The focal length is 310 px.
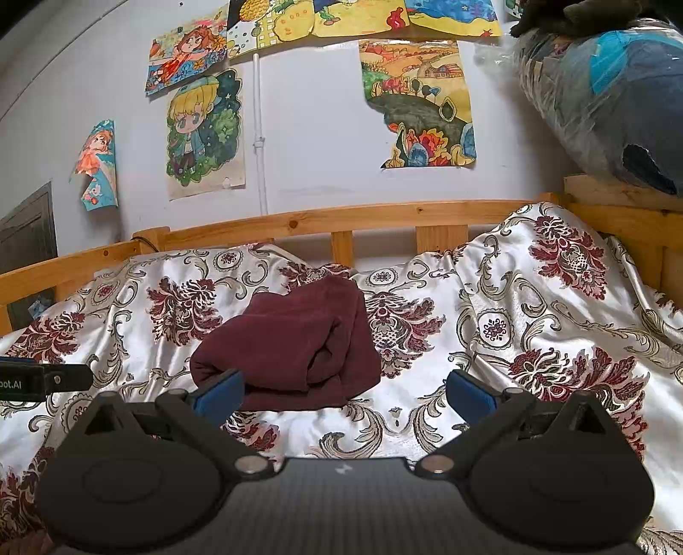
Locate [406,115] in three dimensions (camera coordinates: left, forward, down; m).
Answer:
(-0.145, 0.663, -0.435)

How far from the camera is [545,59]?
1.263 ft

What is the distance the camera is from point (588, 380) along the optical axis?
9.34 inches

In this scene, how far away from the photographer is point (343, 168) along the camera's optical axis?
0.720m

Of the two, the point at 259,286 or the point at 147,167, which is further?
the point at 147,167

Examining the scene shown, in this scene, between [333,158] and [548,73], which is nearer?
[548,73]

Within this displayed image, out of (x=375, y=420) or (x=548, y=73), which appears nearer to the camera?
(x=375, y=420)

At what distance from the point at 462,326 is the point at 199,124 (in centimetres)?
83.2

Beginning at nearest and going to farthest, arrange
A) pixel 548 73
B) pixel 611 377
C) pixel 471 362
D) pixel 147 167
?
pixel 611 377, pixel 471 362, pixel 548 73, pixel 147 167

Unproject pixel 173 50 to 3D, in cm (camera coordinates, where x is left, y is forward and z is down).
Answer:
(54.4, 65.7, -78.0)

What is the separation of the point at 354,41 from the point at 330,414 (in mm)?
837

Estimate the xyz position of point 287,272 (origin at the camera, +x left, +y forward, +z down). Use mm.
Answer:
(125, 674, -54)

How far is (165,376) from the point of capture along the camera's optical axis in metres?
0.388

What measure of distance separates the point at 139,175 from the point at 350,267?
0.730 m

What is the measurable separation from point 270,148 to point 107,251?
489 millimetres

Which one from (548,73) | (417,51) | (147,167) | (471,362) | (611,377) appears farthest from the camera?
(147,167)

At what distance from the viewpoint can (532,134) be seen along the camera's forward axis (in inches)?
24.47

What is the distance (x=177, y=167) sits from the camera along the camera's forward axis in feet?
2.495

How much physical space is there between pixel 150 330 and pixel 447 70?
861mm

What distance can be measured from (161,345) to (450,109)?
78.6 centimetres

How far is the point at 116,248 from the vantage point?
648mm

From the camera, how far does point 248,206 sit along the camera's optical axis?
2.534ft

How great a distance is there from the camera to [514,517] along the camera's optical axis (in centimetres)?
3.7
